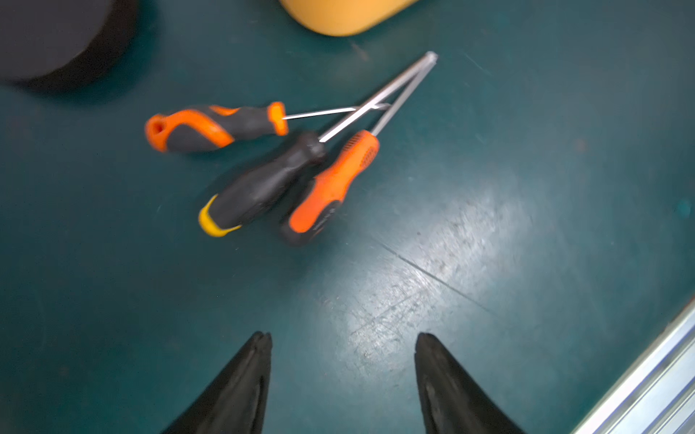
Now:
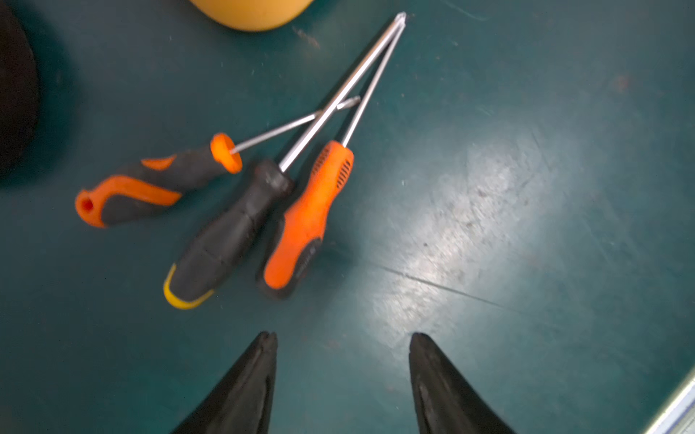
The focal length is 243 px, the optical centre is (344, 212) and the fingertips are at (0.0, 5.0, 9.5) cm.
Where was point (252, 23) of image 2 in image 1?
[322, 27]
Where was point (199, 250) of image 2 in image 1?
[243, 186]
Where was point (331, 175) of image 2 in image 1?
[359, 155]
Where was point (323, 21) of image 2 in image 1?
[373, 42]
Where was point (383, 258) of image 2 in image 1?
[383, 237]
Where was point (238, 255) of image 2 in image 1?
[270, 199]
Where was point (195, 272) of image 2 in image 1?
[234, 203]
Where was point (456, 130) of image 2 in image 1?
[457, 149]
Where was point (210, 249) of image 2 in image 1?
[251, 187]
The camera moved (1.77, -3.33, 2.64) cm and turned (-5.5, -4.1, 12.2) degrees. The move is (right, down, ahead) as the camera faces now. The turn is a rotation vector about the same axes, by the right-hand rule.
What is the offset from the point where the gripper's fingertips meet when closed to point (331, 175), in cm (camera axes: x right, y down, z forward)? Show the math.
Same point in image 1: (359, 155)
Lens distortion: small
Corrected for the turn = (359, 155) rotated by (5.5, 4.1, -12.2) degrees = (362, 126)
Parallax in y = 126 - 175 = -49 px
Pixels from centre = 126 - 212 = -86 px
Depth = (focal length · move down - pixels from centre · move ahead) / parallax = (243 · (-3.33) - (-86) · 2.64) / (-49) = (-809.19 - (-227.04)) / (-49) = -582.15 / (-49) = 11.9 cm
Right of the camera = (x - centre x) · depth / focal length = (331 - 344) · 11.9 / 243 = -0.6 cm
Down from the camera = (y - centre y) · depth / focal length = (175 - 212) · 11.9 / 243 = -1.8 cm
From the fingertips = (right, down, depth) - fingertips = (-0.6, -1.8, 11.9) - (0.0, 5.0, 9.5) = (-0.6, -6.8, 2.4) cm
Between the fingers? no
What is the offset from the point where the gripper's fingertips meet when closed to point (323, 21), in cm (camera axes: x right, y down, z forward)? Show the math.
Same point in image 1: (373, 42)
Lens distortion: small, but non-square pixels can throw off triangulation
Depth by eye ≈ 13.0 cm
Right of the camera ≈ -1.2 cm
Down from the camera ≈ -9.6 cm
From the fingertips = (right, down, depth) - fingertips = (-1.2, -9.6, 13.0) - (0.0, 5.0, 9.5) = (-1.2, -14.6, 3.5) cm
Between the fingers? no
